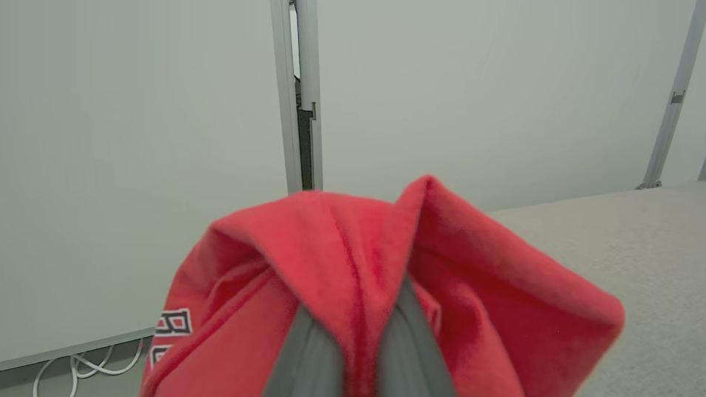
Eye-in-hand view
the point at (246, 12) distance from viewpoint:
603 millimeters
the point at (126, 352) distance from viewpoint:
775 millimeters
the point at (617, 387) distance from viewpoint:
250 millimeters
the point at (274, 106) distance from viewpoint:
673 millimeters
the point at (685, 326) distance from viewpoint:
295 millimeters
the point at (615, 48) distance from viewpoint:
851 millimeters
